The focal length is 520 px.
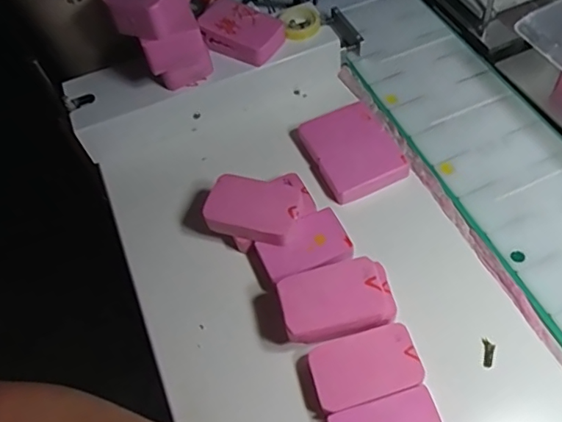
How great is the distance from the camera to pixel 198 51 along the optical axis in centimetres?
44.4

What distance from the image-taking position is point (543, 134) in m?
0.446

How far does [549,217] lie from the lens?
0.397 meters

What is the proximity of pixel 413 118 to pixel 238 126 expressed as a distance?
17.0 centimetres

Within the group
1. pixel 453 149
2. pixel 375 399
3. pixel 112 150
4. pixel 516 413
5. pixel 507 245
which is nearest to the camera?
pixel 375 399

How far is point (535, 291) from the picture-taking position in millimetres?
367

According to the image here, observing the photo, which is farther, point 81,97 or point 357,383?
point 81,97

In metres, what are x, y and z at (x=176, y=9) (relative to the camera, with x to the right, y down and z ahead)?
(-0.082, -0.160, 0.415)

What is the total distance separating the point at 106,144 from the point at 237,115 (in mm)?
123

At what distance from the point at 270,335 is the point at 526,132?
0.284m

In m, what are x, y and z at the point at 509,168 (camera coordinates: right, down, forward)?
(0.193, -0.036, 0.427)

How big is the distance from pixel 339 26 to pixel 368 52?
0.150 ft

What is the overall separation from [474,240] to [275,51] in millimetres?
247

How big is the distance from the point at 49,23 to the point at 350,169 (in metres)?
0.318

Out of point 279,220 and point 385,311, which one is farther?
point 279,220

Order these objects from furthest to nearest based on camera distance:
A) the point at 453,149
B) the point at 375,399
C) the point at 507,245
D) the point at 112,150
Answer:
the point at 112,150 > the point at 453,149 > the point at 507,245 > the point at 375,399

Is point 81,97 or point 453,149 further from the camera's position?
point 81,97

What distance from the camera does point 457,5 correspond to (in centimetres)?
55.3

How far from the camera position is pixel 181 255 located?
0.434 meters

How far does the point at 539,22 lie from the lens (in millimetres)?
408

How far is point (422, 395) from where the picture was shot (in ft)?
1.072

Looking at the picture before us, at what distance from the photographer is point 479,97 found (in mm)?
475

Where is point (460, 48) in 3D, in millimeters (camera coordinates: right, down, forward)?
(183, -165, 515)
